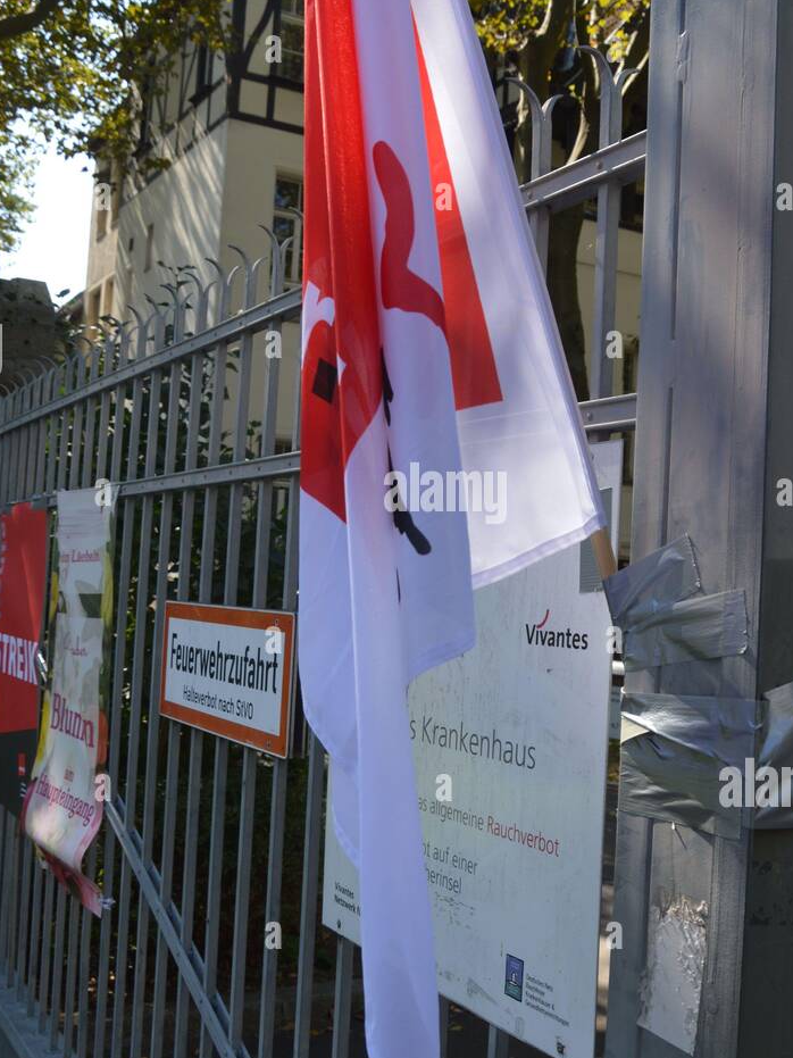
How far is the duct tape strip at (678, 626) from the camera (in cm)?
177.0
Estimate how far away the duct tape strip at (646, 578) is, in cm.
183.7
